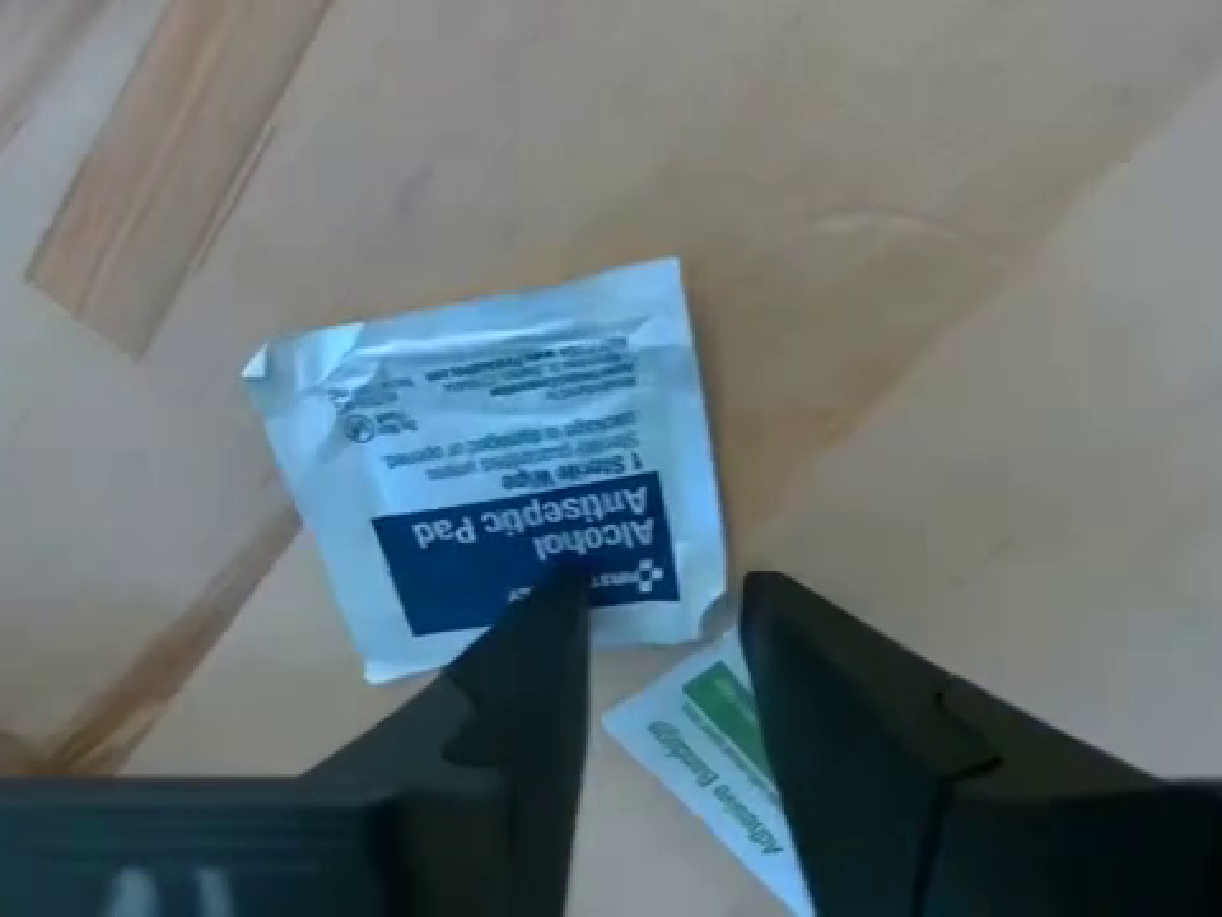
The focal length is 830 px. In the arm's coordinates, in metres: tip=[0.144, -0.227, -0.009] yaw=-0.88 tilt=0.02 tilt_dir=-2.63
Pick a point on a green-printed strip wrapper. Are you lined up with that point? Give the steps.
Green-printed strip wrapper: at (683, 734)
Going straight down, the gripper lands at: (682, 609)
Gap right in the picture ~ 0.001 m
Gap up in the picture ~ -0.021 m
Picture right, in the arm's axes = (cos(yaw), sin(yaw)) = (cos(-0.88), sin(-0.88)) = (0.637, -0.771)
Picture up, in the arm's axes = (-sin(yaw), cos(yaw)) = (0.771, 0.637)
Move = gap right * picture right + gap up * picture up = 0.001 * (0.637, -0.771) + (-0.021) * (0.771, 0.637) = (-0.016, -0.014) m
New position = tip + move = (0.144, -0.227) + (-0.016, -0.014) = (0.128, -0.241) m
Length of the move = sqrt((-0.016)**2 + (-0.014)**2) = 0.021 m
Lined up (within 0.02 m)? 0.021 >= 0.02, so no
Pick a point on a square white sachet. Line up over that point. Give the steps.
Square white sachet: at (502, 472)
Going straight down, the gripper lands at: (682, 609)
Gap right in the picture ~ -0.023 m
Gap up in the picture ~ 0.019 m
Picture right, in the arm's axes = (cos(yaw), sin(yaw)) = (cos(-0.88), sin(-0.88)) = (0.637, -0.771)
Picture up, in the arm's axes = (-sin(yaw), cos(yaw)) = (0.771, 0.637)
Move = gap right * picture right + gap up * picture up = -0.023 * (0.637, -0.771) + 0.019 * (0.771, 0.637) = (0.000, 0.030) m
New position = tip + move = (0.144, -0.227) + (0.000, 0.030) = (0.144, -0.197) m
Length of the move = sqrt(0.000**2 + 0.030**2) = 0.030 m
Already lined up (within 0.02 m)? 0.030 >= 0.02, so no
